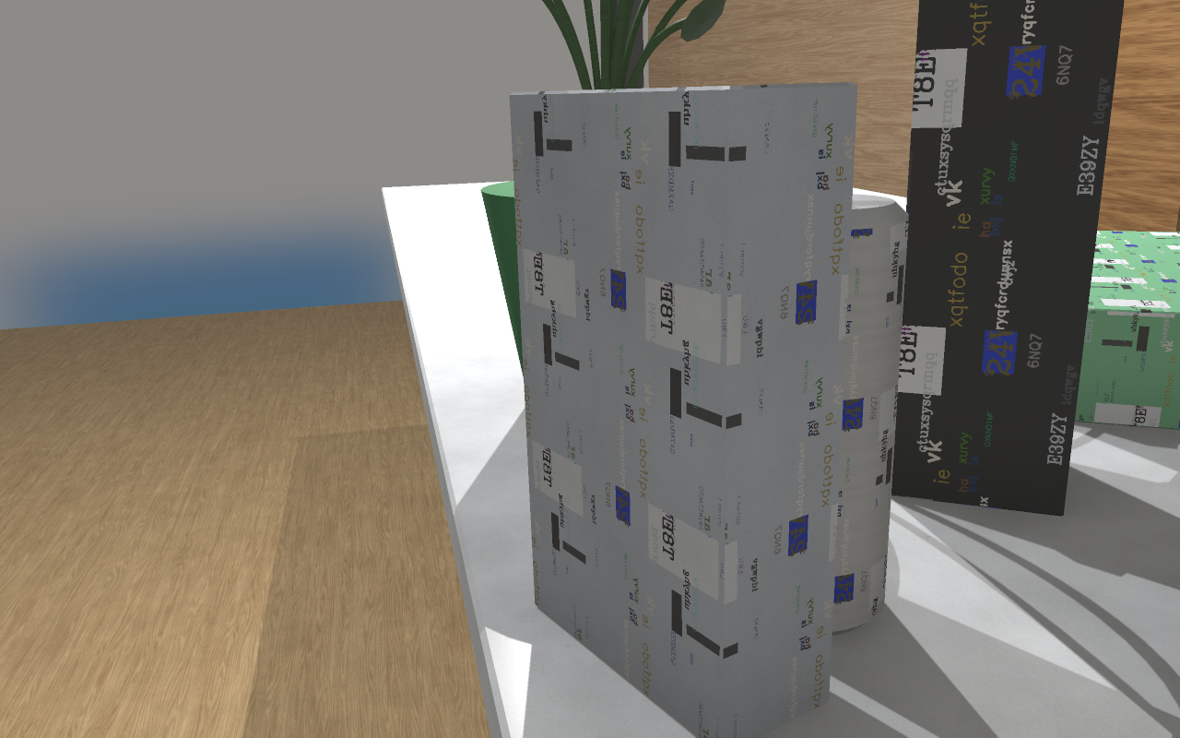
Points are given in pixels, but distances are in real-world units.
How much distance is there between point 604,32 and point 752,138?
0.855 ft

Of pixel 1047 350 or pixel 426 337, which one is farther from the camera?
pixel 426 337

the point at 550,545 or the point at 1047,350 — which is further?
the point at 1047,350

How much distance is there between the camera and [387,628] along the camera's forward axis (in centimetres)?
188.4

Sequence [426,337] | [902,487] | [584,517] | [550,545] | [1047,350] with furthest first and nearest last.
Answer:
1. [426,337]
2. [902,487]
3. [1047,350]
4. [550,545]
5. [584,517]

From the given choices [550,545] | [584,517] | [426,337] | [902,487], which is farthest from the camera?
[426,337]

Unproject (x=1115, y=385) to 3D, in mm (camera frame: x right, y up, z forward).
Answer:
(259, -8, 474)

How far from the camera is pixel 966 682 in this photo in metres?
0.28

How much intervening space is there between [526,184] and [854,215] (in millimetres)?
94

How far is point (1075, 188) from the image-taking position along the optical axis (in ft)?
1.14

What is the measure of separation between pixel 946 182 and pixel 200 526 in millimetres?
2324

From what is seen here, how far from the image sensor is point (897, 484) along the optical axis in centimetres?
40.3

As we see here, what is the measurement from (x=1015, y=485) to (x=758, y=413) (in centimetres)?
20.6

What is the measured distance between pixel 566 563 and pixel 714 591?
0.07 m

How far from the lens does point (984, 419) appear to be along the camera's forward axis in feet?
1.25

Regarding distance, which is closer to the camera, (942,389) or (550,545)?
(550,545)

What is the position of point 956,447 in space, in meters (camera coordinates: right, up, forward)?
(0.148, -0.032, 0.389)

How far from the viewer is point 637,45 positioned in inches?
95.46

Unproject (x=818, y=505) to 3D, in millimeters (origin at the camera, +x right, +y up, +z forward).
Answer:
(59, -35, 249)

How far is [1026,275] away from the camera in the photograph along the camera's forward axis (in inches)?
14.26

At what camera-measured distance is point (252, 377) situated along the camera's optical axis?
3615 mm

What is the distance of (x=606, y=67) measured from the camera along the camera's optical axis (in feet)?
1.52

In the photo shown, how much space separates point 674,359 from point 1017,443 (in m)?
0.21
